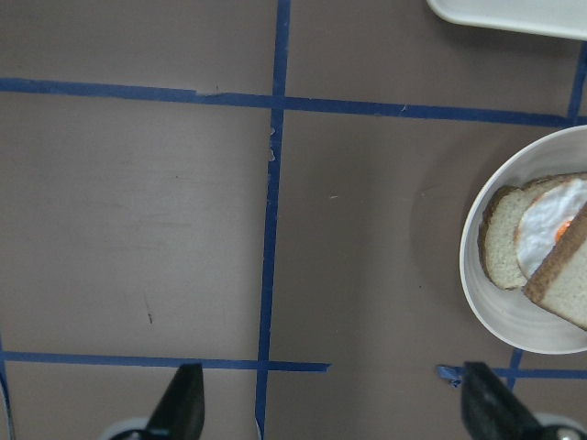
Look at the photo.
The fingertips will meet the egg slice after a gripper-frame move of 19 centimeters right, 4 centimeters up and 19 centimeters forward.
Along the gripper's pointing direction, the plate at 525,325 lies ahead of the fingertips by 22 centimeters.
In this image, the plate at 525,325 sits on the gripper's right.
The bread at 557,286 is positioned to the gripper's right.
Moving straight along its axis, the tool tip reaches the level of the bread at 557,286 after 18 centimeters.
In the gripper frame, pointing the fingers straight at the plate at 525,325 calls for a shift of 19 centimeters right and 6 centimeters down.
